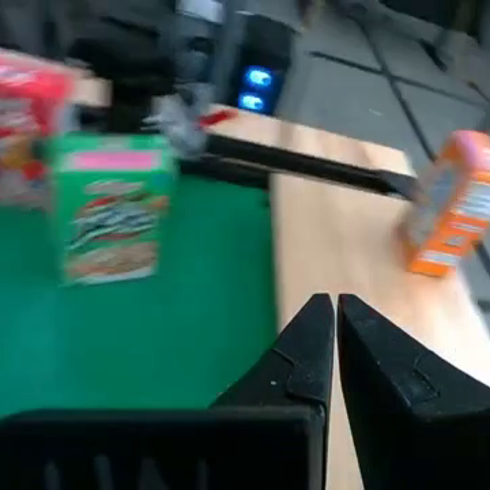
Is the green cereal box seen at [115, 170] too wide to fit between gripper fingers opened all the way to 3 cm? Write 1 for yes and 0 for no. 1
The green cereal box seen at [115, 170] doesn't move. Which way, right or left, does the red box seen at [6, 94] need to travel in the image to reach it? right
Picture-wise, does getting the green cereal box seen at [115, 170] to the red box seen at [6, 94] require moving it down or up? up
